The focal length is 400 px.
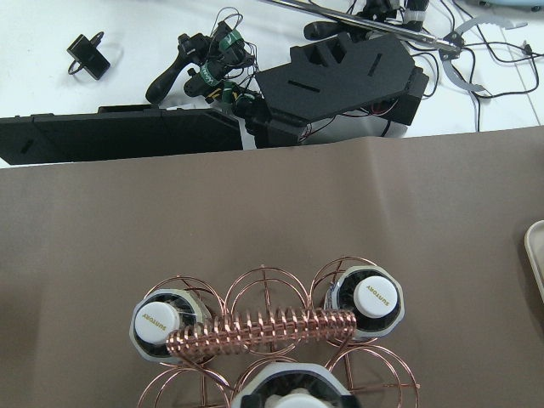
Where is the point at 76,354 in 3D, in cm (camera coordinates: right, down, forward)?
(-24.3, 18.3, 48.8)

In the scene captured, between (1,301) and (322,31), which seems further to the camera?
(322,31)

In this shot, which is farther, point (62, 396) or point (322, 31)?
point (322, 31)

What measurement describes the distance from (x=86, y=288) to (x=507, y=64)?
857 millimetres

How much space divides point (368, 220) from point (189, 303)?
30.0 centimetres

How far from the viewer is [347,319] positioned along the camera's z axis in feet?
0.932

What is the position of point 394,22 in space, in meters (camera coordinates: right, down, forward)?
(0.242, -0.363, 0.781)

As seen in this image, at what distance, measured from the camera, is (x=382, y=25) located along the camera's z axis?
2.466 ft

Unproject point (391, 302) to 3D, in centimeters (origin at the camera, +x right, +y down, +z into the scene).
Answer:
(9.0, 7.2, 29.8)

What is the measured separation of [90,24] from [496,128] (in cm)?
84.6

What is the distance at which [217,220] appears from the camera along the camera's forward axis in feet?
1.819

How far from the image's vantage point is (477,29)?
820mm

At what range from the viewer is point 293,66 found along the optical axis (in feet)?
2.048

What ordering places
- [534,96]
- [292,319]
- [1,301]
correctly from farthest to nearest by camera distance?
[534,96]
[1,301]
[292,319]

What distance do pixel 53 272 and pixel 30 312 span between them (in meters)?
0.056

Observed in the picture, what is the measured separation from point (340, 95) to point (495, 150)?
244mm

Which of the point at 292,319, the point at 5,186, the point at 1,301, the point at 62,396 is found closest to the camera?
the point at 292,319

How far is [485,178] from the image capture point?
0.571 meters

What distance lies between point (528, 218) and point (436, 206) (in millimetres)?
126

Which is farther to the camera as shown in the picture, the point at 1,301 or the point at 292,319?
the point at 1,301

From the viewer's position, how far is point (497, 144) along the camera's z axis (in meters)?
0.592

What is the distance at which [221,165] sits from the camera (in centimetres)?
58.7

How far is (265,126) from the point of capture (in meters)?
0.606
